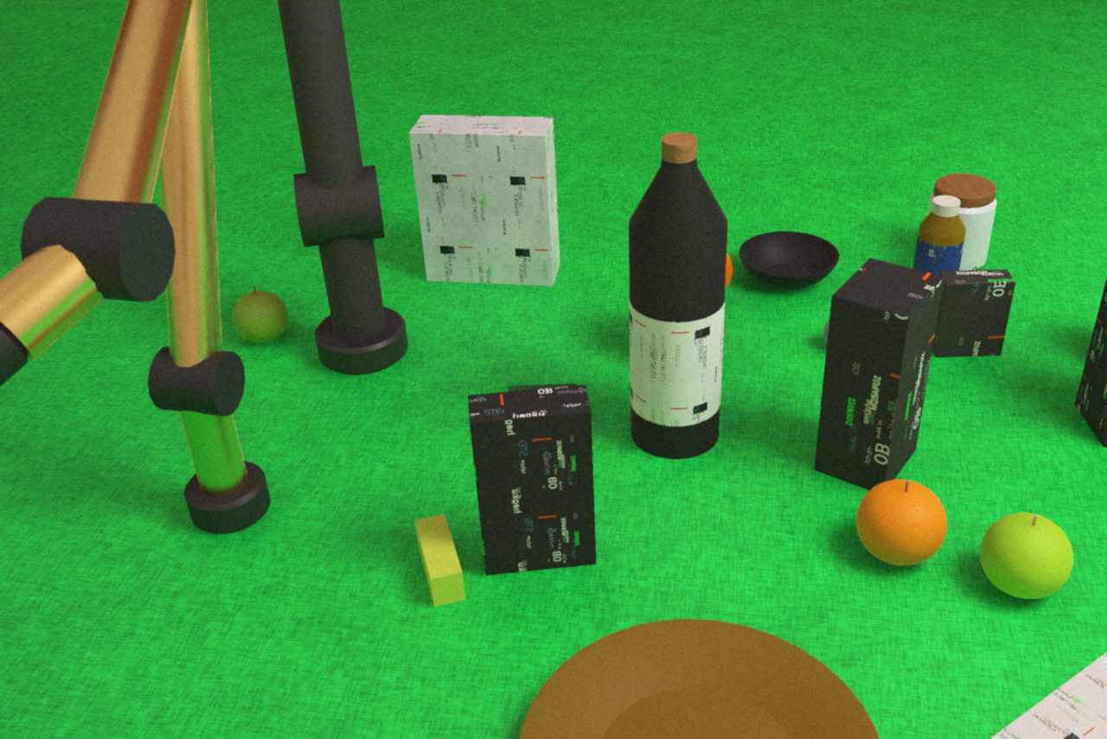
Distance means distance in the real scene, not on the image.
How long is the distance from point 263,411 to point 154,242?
0.576 metres

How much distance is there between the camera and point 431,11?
7.932 feet

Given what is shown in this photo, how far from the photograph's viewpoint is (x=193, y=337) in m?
0.956

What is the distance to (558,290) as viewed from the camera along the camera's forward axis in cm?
139.0

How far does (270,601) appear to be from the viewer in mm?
966

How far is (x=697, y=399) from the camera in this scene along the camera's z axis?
3.500 ft

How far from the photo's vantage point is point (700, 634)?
0.888 metres

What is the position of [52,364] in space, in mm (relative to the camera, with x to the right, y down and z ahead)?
(-574, -5, 1300)

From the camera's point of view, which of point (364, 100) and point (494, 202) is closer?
point (494, 202)

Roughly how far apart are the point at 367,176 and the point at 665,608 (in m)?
0.537

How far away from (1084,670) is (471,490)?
0.538 m

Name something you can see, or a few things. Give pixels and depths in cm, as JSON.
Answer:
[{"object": "box", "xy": [876, 372], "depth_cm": 98.3}]

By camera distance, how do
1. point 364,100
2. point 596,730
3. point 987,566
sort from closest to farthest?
point 596,730, point 987,566, point 364,100

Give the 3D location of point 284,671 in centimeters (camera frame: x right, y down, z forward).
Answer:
(-21.3, 23.9, 90.0)

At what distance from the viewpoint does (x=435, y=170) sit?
1.337 m

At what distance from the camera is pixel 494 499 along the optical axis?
0.934 meters

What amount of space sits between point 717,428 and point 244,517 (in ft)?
1.494
